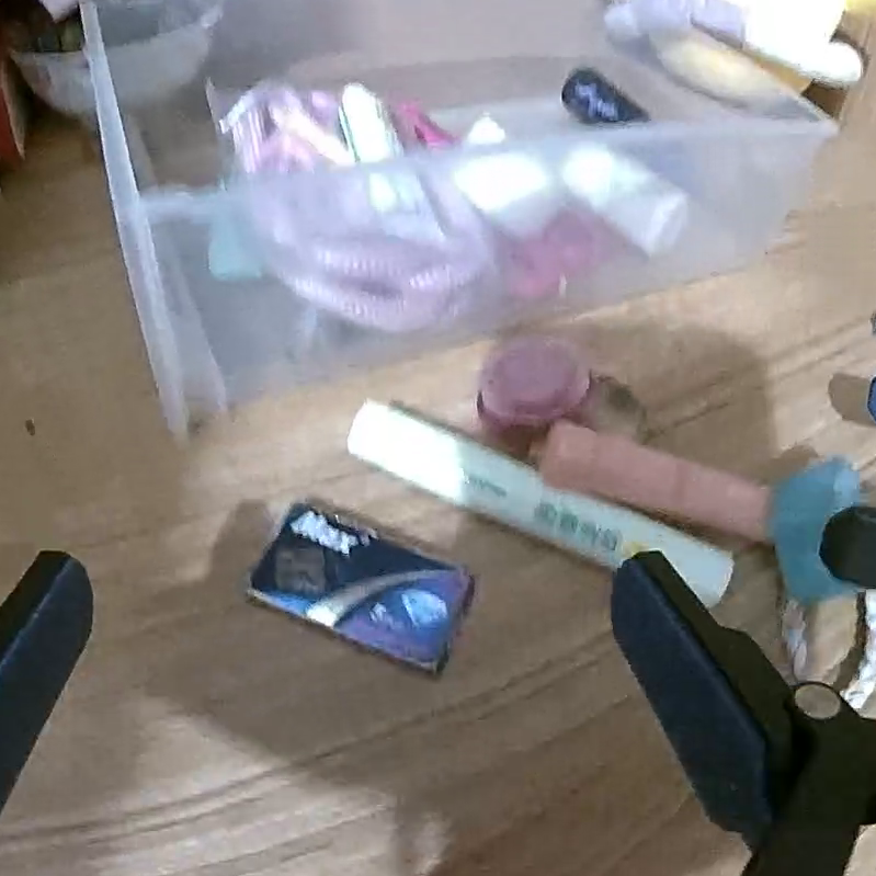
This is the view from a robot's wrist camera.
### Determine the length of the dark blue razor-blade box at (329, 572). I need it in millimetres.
Best guess, 48 mm.

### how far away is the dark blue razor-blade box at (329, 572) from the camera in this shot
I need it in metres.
Estimated at 0.153 m.

